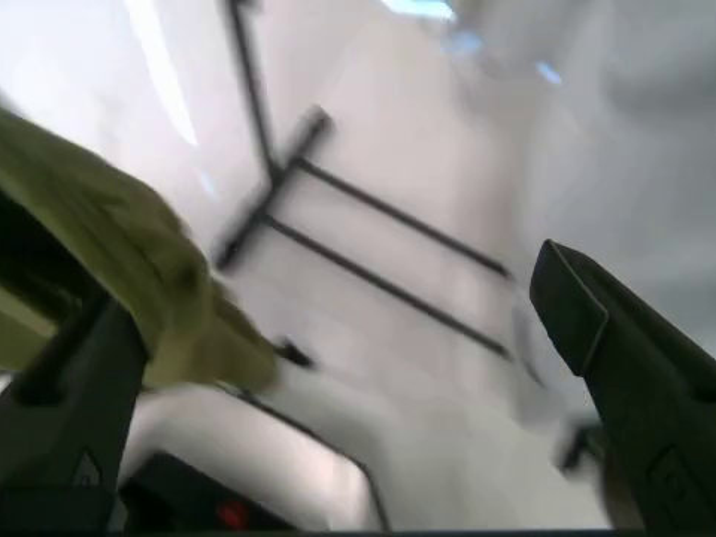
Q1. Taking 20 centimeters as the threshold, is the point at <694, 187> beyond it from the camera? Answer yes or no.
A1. Yes

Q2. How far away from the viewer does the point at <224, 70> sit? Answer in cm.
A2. 108.3 centimeters

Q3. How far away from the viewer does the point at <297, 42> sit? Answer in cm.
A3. 112.9 centimeters

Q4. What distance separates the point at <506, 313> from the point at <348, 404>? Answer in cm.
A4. 35.1 centimeters

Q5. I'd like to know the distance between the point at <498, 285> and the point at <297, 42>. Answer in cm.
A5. 72.7 centimeters

